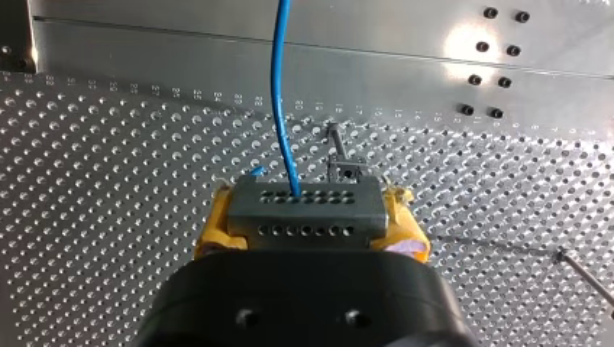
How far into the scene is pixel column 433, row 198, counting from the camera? 49.5 cm.
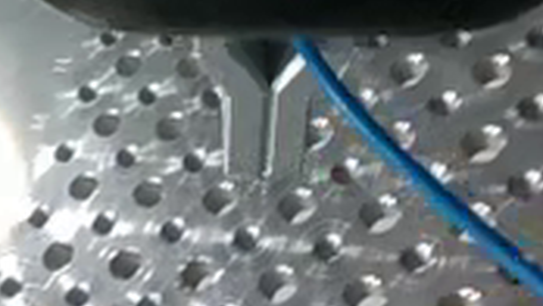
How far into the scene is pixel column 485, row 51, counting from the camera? 23.0 cm.
